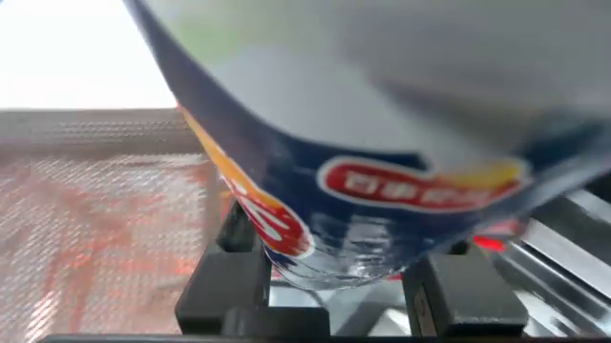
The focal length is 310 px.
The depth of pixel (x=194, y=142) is 19 inches.
